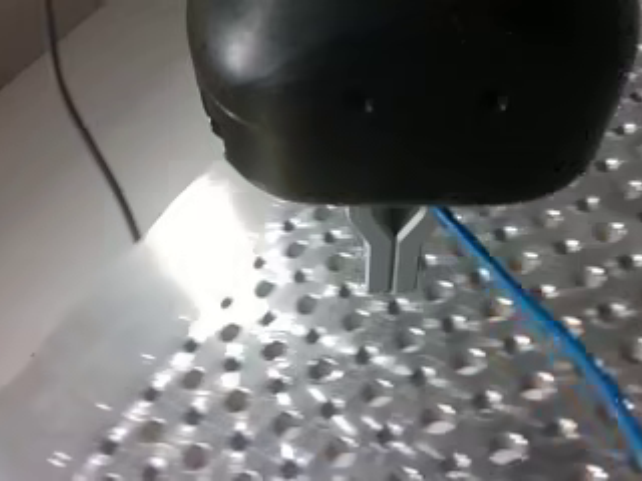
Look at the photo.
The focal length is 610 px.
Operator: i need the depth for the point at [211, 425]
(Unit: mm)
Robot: 187 millimeters
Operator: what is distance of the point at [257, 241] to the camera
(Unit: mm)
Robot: 240 millimeters
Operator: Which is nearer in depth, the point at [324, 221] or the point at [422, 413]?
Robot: The point at [422, 413]
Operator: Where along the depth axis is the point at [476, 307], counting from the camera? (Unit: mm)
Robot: 188 millimeters
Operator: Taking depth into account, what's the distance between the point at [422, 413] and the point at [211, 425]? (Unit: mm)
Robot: 65 millimeters
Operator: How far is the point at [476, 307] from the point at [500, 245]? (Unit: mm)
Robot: 27 millimeters
